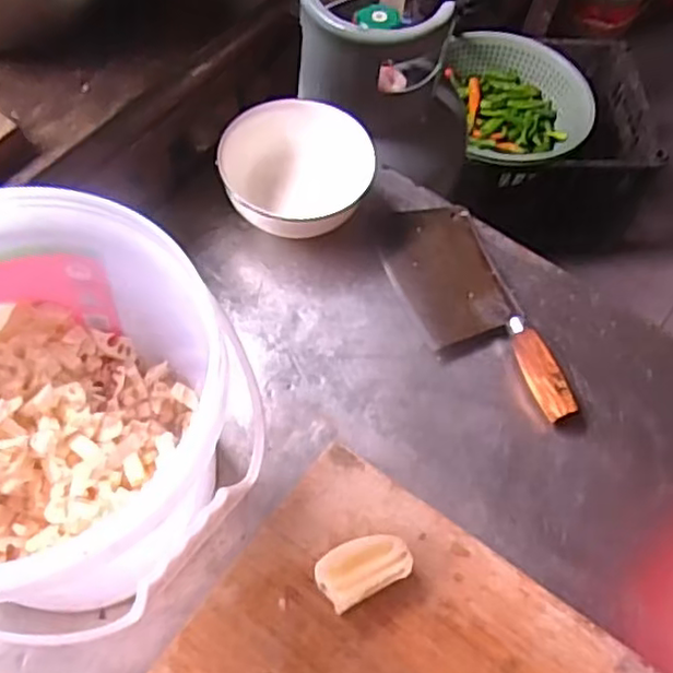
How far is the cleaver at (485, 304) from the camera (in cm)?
68.1
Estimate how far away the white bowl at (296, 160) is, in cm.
71.7
